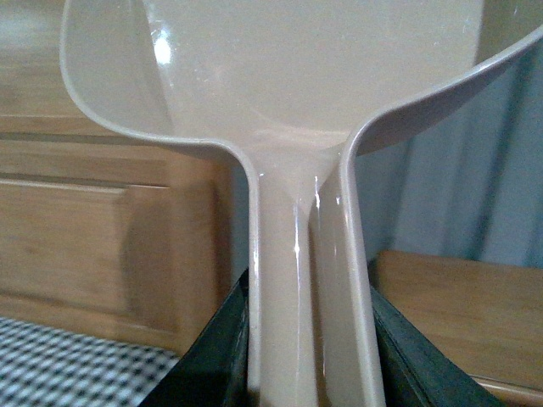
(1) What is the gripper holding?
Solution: a pale, flared plastic object
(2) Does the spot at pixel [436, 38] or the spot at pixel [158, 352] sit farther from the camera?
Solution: The spot at pixel [158, 352]
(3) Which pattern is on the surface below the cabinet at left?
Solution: checkered
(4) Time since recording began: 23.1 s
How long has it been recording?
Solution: 23.1 s
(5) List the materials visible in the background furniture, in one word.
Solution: wood
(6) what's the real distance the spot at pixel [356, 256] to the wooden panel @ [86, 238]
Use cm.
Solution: 49.0 cm
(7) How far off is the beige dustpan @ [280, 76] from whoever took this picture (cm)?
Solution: 18.8 cm
